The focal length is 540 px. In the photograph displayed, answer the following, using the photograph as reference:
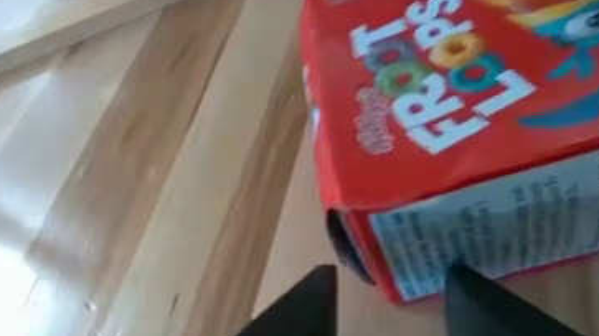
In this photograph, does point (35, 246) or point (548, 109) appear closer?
point (548, 109)

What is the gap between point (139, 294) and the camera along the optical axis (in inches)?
5.84

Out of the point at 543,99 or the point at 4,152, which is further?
the point at 4,152

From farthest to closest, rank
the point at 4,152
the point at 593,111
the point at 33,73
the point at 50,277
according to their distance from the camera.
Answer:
the point at 33,73 > the point at 4,152 > the point at 50,277 > the point at 593,111

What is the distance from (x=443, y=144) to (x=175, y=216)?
9.4 cm

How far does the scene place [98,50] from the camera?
0.244m

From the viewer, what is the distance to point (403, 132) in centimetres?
10.0

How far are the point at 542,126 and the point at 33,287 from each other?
14.8cm

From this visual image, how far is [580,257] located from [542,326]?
0.045 meters

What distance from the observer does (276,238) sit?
0.143m

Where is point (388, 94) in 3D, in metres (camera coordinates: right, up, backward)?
(0.018, 0.015, -0.108)

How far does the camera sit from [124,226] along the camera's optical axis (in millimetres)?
167

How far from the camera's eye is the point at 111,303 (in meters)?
0.150

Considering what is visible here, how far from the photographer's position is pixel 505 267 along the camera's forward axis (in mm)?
107

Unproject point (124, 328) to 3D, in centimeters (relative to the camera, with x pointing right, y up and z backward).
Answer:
(-4.6, -4.2, -14.3)

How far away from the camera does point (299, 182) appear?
0.503 ft

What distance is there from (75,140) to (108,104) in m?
0.019

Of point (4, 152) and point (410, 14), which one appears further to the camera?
point (4, 152)

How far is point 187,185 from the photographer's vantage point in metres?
0.169

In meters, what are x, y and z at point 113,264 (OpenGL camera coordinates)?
(-0.054, -0.028, -0.159)

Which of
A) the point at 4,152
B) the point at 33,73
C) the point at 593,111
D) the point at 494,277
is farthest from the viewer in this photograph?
the point at 33,73

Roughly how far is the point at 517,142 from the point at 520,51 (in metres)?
0.023

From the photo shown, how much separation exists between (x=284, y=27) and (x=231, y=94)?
1.44 inches
